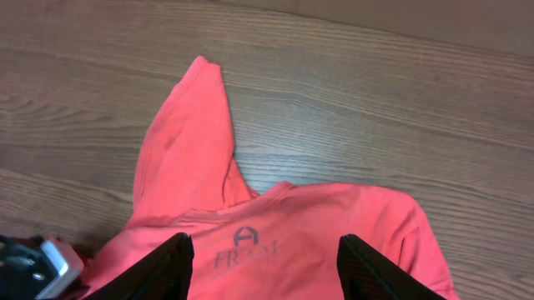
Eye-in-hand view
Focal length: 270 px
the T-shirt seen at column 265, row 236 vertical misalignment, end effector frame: down 218 mm
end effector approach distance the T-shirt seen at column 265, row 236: 245 mm
